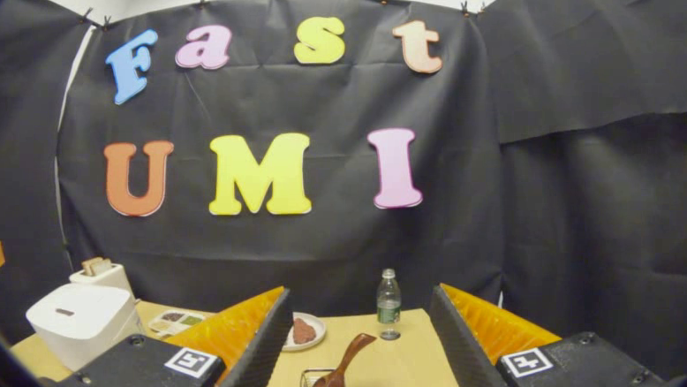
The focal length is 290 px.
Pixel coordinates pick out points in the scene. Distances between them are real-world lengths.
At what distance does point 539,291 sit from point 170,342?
1.075 m

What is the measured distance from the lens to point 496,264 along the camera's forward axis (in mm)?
988

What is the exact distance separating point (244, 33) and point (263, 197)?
28.49 inches

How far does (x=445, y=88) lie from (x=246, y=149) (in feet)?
2.509

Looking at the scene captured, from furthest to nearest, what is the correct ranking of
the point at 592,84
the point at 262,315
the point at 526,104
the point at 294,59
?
the point at 294,59, the point at 526,104, the point at 592,84, the point at 262,315

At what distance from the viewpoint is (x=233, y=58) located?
0.897 meters

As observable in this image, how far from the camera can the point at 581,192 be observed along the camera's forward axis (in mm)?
623

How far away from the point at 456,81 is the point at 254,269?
107.5 centimetres

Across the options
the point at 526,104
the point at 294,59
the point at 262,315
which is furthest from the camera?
the point at 294,59

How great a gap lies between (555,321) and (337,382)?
0.793 m

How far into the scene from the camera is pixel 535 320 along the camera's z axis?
76.4 centimetres

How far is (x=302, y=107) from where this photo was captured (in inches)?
37.24

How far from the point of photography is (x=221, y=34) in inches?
34.29

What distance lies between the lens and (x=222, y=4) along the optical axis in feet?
2.795

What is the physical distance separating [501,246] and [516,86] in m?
0.708

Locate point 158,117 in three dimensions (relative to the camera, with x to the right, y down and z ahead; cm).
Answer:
(-68.9, -30.2, 85.1)

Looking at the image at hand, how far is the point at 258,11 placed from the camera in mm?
882

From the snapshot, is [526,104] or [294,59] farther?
[294,59]

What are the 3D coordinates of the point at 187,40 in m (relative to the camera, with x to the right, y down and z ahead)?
(-0.639, -0.677, 0.847)

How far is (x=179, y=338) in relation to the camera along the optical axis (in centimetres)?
8.4

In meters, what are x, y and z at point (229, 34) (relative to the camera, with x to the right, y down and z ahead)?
(-0.459, -0.687, 0.877)

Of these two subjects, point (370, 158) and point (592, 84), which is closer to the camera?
point (592, 84)

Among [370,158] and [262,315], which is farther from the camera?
[370,158]
